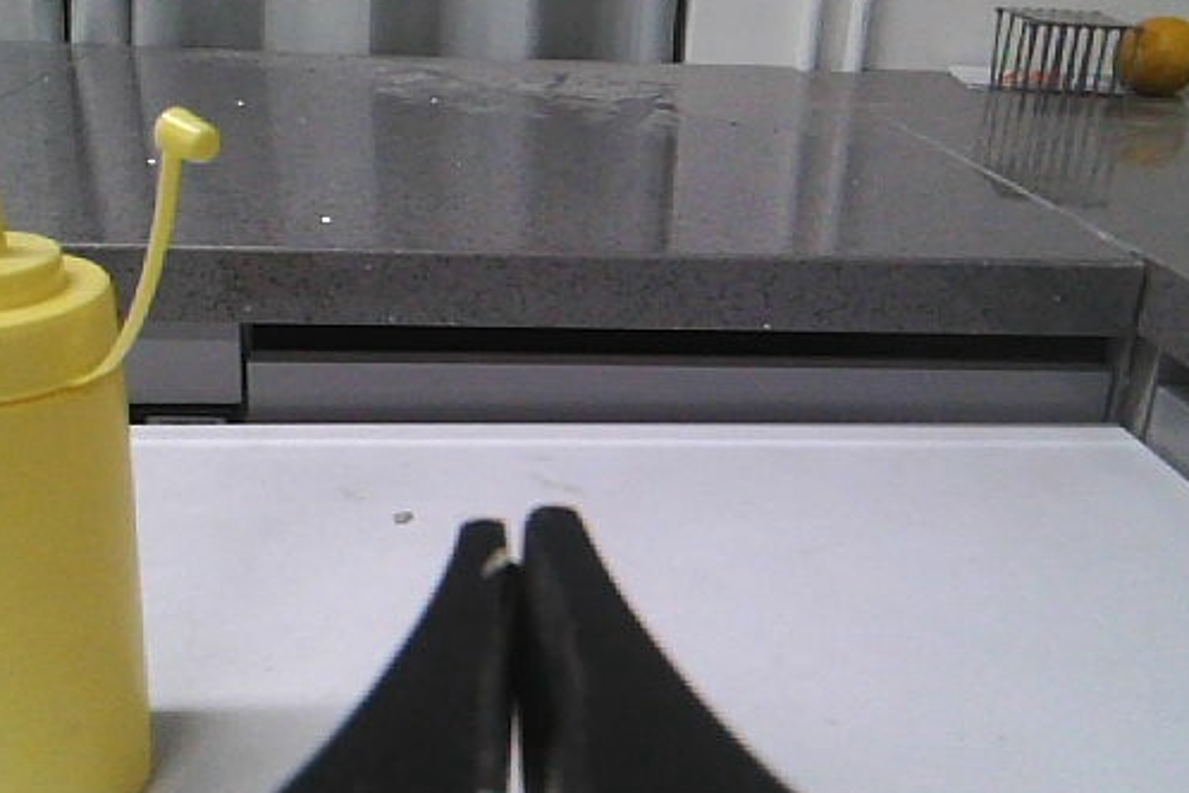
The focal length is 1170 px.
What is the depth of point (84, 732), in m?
0.330
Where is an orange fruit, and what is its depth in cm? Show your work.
Pixel: (1159, 56)
Edges: (1160, 17), (1160, 94)
Size in the image = 94 - 17 = 77 px
Real size: about 6.7 cm
Depth = focal length * real size / size in the image = 1170 * 6.7 / 77 = 101.8 cm
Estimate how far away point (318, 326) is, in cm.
61.8
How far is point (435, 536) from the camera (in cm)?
50.6
